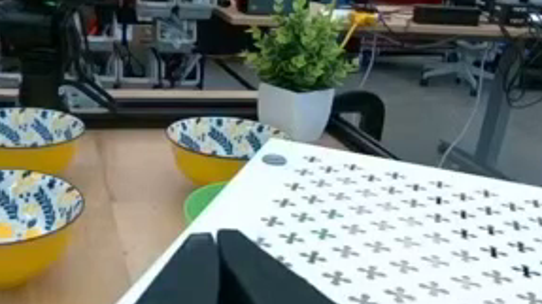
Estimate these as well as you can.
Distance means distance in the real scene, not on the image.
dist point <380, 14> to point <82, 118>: 214 cm
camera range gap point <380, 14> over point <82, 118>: 197 cm
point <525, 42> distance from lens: 288 cm
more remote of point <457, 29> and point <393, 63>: point <393, 63>
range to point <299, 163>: 25 cm
